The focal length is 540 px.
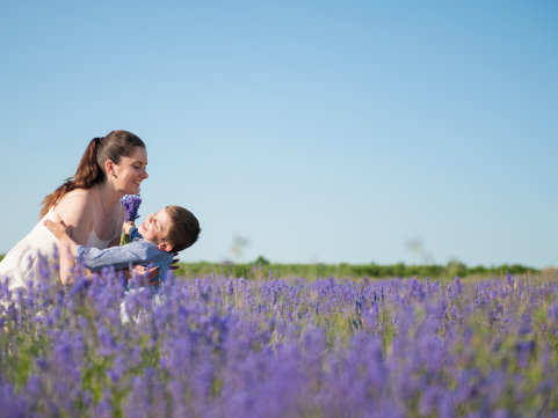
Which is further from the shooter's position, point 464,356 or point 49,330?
point 49,330

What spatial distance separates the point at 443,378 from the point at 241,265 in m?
8.36

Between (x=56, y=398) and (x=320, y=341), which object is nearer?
(x=56, y=398)

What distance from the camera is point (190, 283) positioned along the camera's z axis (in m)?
5.14

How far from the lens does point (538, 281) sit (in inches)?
230

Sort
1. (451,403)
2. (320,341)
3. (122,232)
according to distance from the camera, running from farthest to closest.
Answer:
1. (122,232)
2. (320,341)
3. (451,403)

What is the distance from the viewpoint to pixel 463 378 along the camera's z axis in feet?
5.37

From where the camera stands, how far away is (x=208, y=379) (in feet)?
5.56

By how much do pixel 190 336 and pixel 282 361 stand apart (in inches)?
13.8

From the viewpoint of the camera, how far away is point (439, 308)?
9.15 ft

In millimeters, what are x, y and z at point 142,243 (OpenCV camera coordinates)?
(-906, 231, 3517)

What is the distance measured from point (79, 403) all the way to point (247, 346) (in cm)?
64

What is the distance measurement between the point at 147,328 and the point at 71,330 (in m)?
0.43

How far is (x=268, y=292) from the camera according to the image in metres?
4.22

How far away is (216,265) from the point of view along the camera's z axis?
10403mm

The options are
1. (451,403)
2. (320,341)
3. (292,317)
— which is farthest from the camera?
(292,317)

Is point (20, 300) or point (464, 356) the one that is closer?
point (464, 356)

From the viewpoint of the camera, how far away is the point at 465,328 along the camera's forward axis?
2.65 m

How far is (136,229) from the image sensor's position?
421cm

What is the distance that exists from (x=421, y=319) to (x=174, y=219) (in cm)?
208

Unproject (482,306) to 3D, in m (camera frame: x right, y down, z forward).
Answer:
(1.34, 0.65, 3.63)

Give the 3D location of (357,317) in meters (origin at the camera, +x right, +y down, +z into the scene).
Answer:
(0.48, 0.67, 3.34)

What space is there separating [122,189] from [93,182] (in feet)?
0.80
